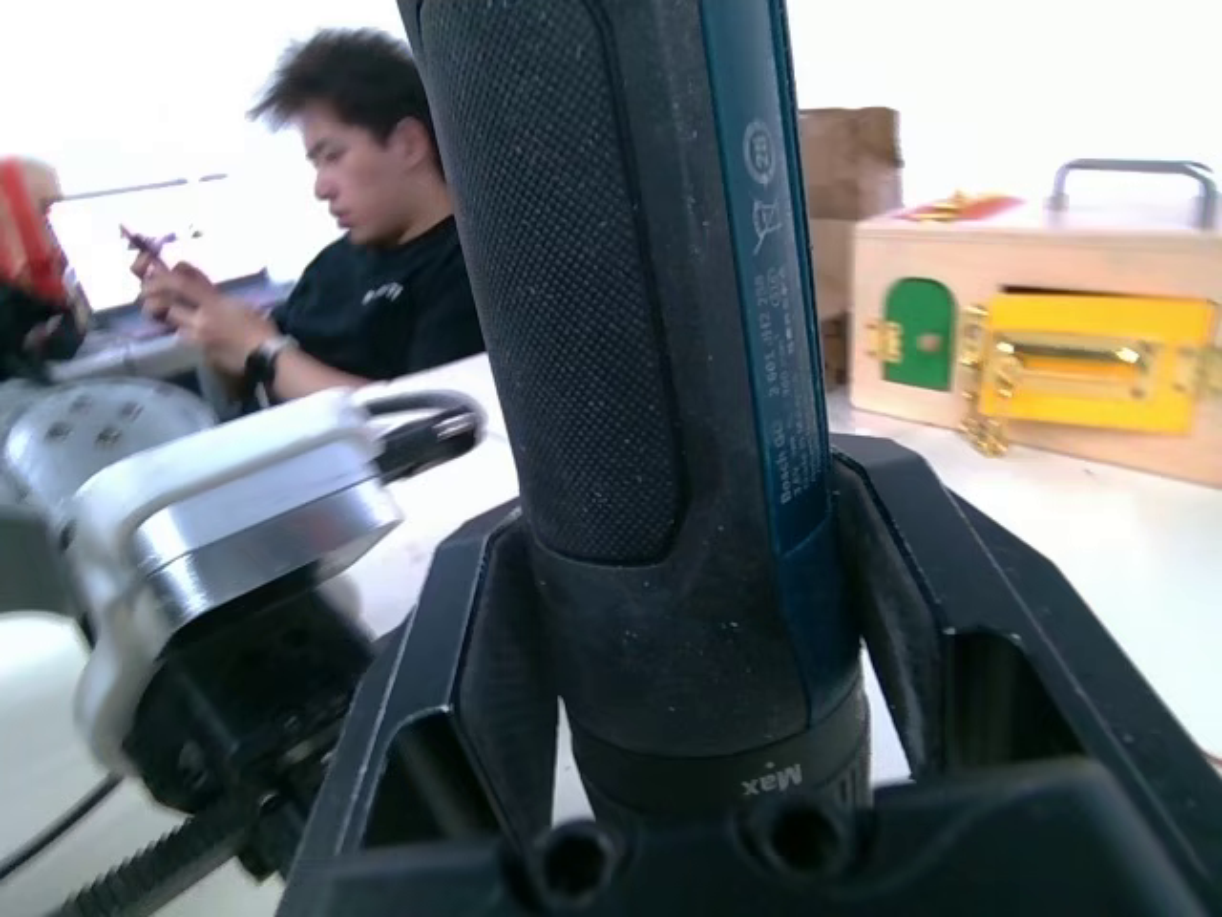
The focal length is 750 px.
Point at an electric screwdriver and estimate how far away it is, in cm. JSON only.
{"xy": [617, 138], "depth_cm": 6.1}
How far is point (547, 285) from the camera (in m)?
0.07
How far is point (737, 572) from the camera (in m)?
0.07
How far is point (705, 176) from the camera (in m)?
0.06
